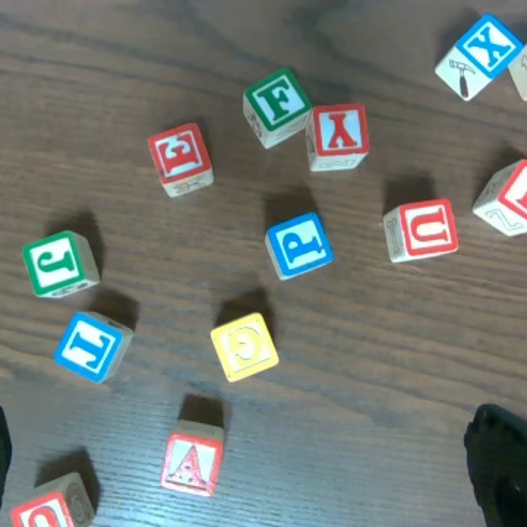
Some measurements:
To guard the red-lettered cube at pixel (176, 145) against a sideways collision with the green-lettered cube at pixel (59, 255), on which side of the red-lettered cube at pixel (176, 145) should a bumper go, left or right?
left
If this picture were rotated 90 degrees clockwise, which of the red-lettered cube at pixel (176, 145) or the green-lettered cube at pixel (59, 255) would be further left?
the green-lettered cube
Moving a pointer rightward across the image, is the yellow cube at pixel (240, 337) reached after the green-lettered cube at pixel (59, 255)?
yes
